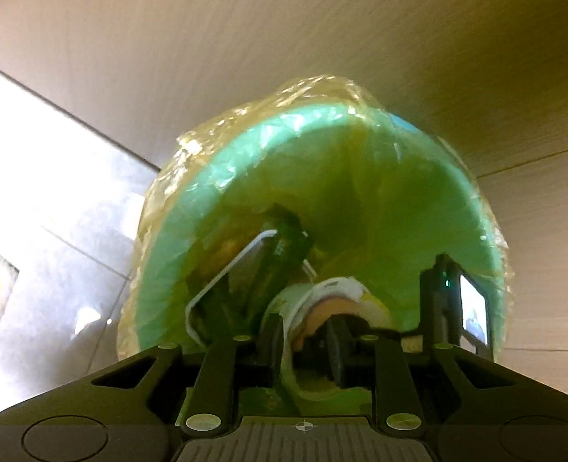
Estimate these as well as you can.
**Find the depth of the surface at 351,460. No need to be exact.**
Roughly 5 cm.

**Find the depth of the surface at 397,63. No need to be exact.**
Roughly 19 cm.

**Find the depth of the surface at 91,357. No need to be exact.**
Roughly 48 cm.

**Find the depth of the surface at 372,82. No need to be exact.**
Roughly 22 cm.

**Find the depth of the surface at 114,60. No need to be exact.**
Roughly 28 cm.

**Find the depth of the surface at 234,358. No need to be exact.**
Roughly 9 cm.

